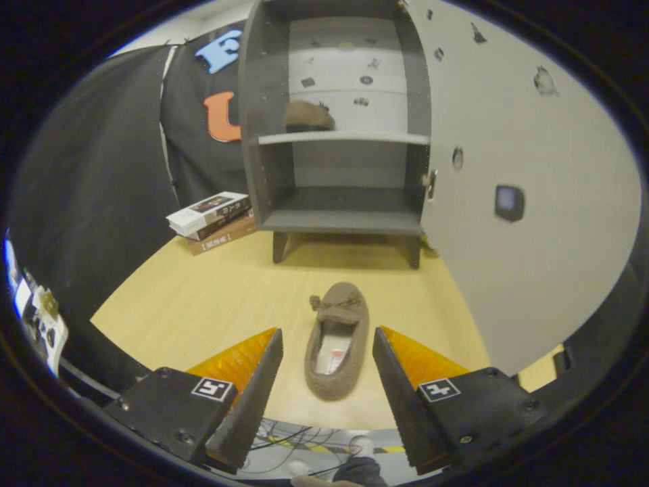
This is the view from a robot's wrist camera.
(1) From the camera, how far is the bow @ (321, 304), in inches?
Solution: 13.9 inches
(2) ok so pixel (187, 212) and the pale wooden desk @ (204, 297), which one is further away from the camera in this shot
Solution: Pixel (187, 212)
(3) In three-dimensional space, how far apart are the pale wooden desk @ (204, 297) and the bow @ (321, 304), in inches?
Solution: 11.1 inches
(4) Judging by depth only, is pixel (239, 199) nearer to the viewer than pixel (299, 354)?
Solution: No
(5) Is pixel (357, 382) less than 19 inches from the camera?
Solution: Yes
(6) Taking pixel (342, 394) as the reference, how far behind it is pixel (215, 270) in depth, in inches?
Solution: 12.1 inches
